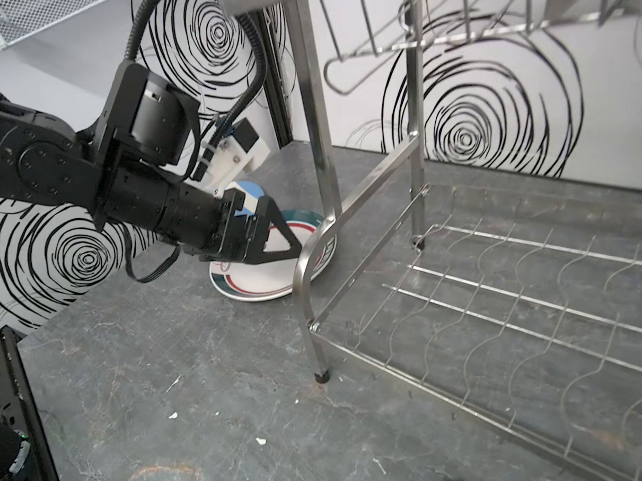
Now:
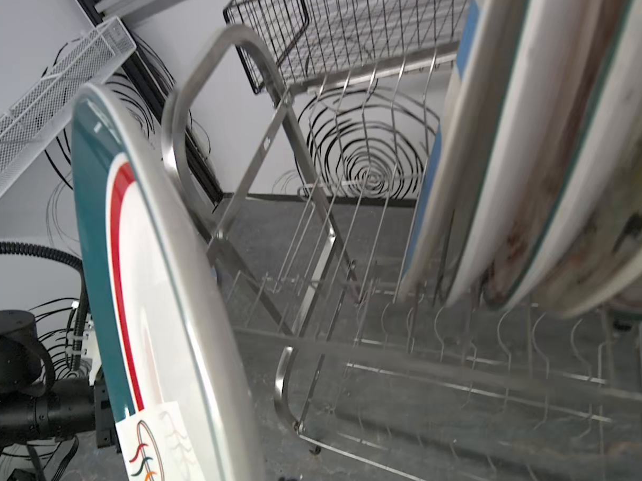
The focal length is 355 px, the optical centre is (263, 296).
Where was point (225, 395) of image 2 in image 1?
moved
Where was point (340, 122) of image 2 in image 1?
[447, 62]
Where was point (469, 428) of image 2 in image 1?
[531, 400]
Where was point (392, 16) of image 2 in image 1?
out of view
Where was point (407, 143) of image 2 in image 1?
[521, 94]
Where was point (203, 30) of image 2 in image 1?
out of view
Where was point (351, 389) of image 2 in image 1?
[384, 328]
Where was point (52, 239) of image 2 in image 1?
hidden
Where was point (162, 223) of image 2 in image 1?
moved
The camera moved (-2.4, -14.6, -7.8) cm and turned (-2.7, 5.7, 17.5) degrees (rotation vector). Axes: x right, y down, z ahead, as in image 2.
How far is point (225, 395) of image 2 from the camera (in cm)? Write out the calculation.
Match in image 1: it moved, so can't triangulate
Depth ≈ 6.3 cm
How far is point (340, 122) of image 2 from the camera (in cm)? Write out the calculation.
Match in image 1: (447, 62)
Lens distortion: small, but non-square pixels can throw off triangulation
Depth ≈ 64.0 cm
